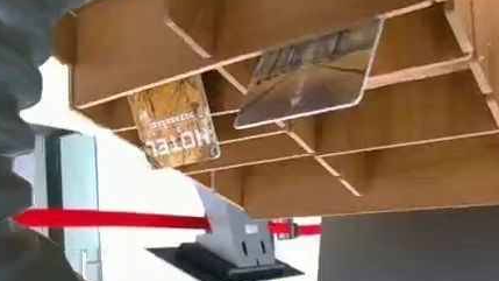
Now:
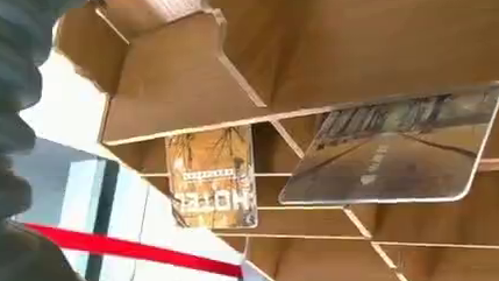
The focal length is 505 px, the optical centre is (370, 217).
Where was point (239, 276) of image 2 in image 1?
[207, 229]
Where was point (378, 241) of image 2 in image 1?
[320, 155]
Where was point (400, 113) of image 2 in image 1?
[313, 49]
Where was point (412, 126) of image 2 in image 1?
[322, 57]
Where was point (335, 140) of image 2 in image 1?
[269, 76]
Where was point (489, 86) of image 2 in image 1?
[373, 20]
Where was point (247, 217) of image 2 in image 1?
[210, 150]
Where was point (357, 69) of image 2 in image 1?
[276, 18]
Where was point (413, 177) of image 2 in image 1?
[325, 94]
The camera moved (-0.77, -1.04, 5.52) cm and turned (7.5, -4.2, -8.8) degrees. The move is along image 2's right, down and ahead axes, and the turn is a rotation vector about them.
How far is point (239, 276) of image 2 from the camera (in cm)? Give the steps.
Match in image 1: (207, 229)
Lens distortion: small
With the camera's turn undone = (207, 229) rotated by (-7.5, 4.2, 8.8) degrees = (241, 272)
Disparity in y = 272 - 276 = -4 px, too small to triangulate
Depth by eye ≈ 165.8 cm
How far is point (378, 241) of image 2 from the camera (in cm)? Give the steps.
Match in image 1: (320, 155)
Lens distortion: small
With the camera's turn undone = (320, 155) rotated by (-7.5, 4.2, 8.8) degrees = (362, 217)
Disparity in y = 217 - 241 = -24 px
Pixels from centre = 217 - 217 = 0 px
Depth = (focal length × move down - pixels from centre × move ahead) / disparity = (505 × (-1.04) - 0 × 5.52) / (-24) = (-525.2 - 0) / (-24) = -525.2 / (-24) = 21.9 cm
